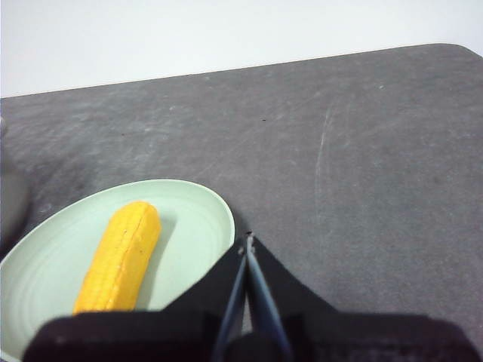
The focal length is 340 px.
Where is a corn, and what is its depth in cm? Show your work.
Location: (121, 256)
Opposite edges: (95, 252), (145, 271)
Size in pixels = sqrt((145 - 95)**2 + (271 - 252)**2) = 53 px
Real size ~ 4.1 cm
Distance = focal length * real size / size in pixels = 340 * 4.1 / 53 = 26.3 cm
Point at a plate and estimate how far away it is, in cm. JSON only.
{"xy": [204, 218], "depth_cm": 32.6}
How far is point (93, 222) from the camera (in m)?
0.35
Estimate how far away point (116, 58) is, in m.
0.77
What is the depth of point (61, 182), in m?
0.44
